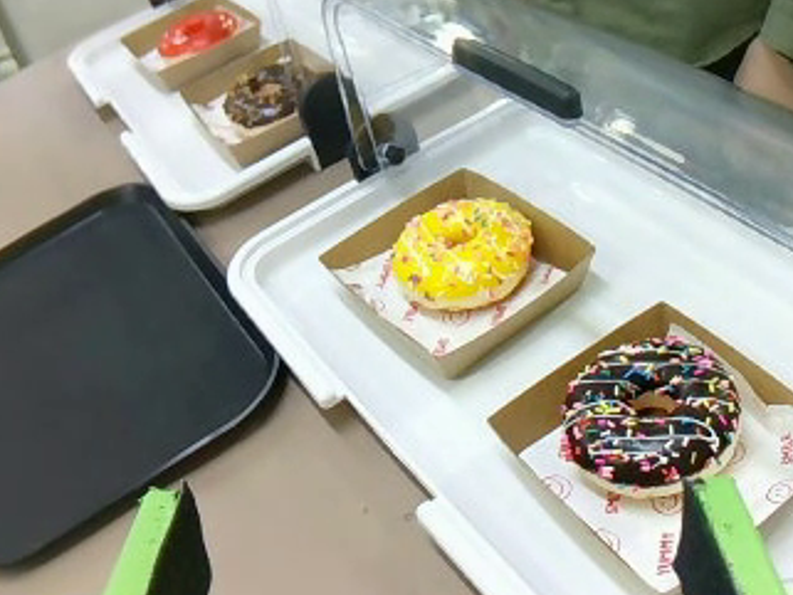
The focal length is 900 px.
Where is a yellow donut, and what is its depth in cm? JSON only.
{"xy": [460, 253], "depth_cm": 56.8}
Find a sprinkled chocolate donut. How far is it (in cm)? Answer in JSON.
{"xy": [653, 411], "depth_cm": 44.0}
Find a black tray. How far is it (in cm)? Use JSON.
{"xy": [87, 356], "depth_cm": 60.8}
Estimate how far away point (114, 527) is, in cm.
48.6
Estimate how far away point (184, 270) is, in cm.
66.4
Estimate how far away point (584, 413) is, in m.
0.448
